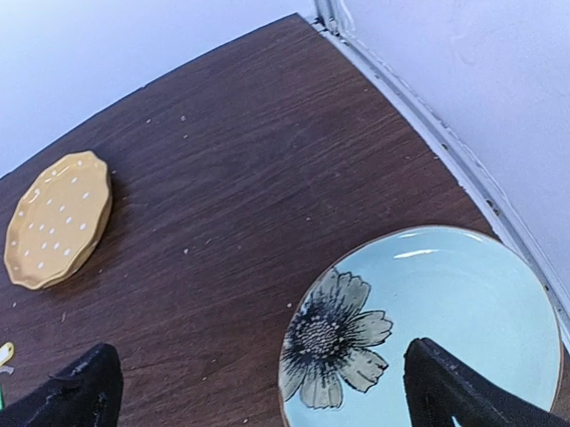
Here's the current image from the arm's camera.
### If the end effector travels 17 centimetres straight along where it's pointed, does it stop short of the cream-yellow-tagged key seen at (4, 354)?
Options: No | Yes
No

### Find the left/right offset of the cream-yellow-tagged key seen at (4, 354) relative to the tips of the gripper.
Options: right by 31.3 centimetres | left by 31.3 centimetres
left by 31.3 centimetres

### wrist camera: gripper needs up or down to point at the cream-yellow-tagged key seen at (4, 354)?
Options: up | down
down

